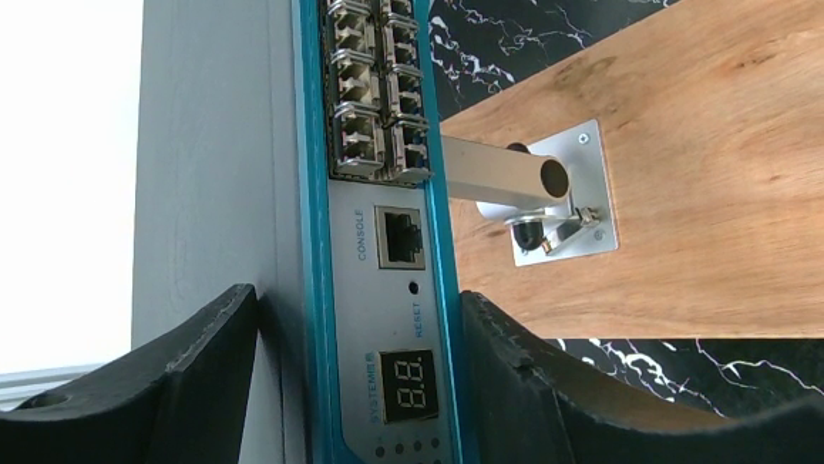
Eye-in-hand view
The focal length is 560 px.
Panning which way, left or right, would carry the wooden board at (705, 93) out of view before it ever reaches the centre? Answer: Left
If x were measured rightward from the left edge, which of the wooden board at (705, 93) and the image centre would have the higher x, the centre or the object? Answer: The object
